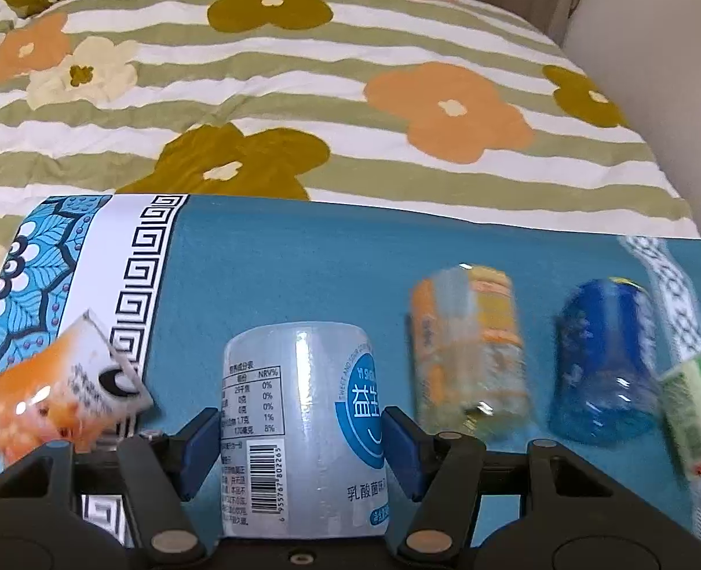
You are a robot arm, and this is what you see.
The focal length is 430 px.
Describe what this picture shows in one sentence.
A black gripper is around a white bottle with Chinese text on a blue surface, with a few other packaged items nearby and a flowered, striped fabric behind.

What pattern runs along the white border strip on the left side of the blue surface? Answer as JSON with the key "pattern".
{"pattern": "black Greek key"}

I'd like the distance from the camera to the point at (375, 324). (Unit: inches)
10.1

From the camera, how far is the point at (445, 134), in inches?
25.3

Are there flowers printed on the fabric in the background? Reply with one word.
Yes

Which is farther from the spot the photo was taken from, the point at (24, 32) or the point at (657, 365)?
point at (24, 32)

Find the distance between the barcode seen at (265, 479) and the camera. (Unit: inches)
4.5

